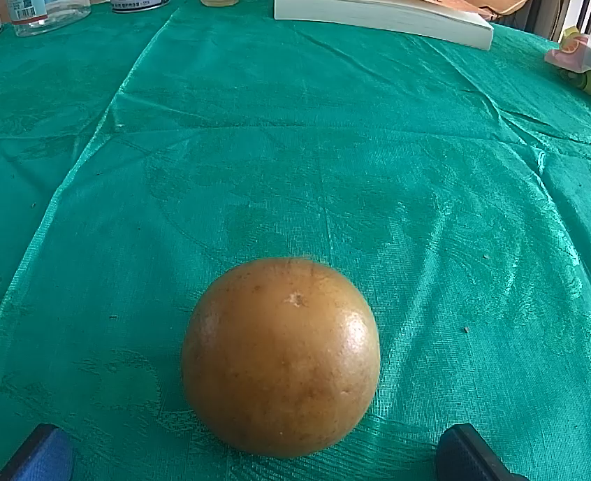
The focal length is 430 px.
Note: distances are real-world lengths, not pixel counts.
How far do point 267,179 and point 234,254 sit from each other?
0.045 metres

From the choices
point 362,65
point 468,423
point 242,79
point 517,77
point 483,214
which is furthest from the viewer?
point 517,77

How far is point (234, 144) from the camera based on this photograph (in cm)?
20.0

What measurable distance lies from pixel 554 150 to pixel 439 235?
5.48 inches

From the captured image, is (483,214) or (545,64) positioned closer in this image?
(483,214)

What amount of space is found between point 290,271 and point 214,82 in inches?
7.53

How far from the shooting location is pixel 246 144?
0.201m

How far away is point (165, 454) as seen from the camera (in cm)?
10.0

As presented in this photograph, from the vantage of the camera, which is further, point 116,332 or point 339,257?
point 339,257

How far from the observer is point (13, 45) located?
1.097 feet

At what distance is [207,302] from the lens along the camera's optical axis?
93 millimetres

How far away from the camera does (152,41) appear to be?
30.0cm

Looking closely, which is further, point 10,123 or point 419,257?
point 10,123

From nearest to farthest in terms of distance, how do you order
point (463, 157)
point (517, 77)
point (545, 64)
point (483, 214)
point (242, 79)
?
1. point (483, 214)
2. point (463, 157)
3. point (242, 79)
4. point (517, 77)
5. point (545, 64)

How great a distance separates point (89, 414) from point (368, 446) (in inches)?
3.14

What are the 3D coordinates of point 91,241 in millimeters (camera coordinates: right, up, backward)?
(-77, 1, -152)

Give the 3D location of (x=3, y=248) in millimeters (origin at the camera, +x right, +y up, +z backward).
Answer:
(-118, 1, -147)

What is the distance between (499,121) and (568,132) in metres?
0.068

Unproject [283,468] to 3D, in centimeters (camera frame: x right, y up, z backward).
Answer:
(-0.2, -5.9, -10.1)

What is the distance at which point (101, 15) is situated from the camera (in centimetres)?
37.7

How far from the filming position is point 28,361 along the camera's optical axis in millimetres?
114

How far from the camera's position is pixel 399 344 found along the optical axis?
13.0cm

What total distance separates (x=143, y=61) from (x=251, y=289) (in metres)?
0.249
